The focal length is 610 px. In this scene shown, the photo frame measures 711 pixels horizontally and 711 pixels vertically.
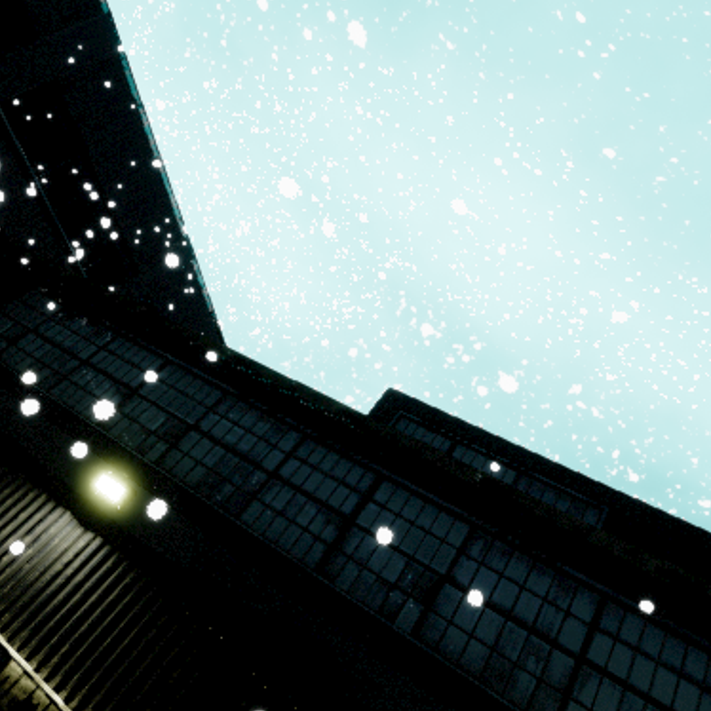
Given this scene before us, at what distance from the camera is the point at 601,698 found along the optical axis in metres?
5.87

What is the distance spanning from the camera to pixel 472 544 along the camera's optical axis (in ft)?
22.8

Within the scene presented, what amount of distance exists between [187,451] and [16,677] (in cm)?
289

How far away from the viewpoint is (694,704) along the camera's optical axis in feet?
18.9

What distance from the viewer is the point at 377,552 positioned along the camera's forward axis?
7016mm

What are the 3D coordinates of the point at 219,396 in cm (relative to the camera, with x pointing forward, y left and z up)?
(880, 195, -54)

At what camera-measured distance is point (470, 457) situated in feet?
36.8

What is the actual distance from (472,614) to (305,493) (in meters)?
2.34

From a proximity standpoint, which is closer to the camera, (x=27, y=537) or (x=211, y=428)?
(x=27, y=537)

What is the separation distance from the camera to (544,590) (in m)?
6.56

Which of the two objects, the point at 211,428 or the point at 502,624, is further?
the point at 211,428

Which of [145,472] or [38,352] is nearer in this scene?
[145,472]

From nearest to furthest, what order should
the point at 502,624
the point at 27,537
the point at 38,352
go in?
the point at 502,624
the point at 27,537
the point at 38,352

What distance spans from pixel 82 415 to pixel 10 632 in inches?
117

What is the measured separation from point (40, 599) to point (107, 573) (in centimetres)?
71

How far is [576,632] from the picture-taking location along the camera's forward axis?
6261 mm

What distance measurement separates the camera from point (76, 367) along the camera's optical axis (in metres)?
9.49

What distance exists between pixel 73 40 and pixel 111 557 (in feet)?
49.8

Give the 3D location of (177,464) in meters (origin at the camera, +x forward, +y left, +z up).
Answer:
(8.08, 2.31, -1.38)

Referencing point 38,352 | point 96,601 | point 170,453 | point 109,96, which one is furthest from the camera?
point 109,96

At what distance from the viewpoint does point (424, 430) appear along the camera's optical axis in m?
11.7

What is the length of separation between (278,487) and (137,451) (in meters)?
2.07

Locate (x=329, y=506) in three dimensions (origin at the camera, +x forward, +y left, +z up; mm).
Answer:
(7455, 310, -1762)
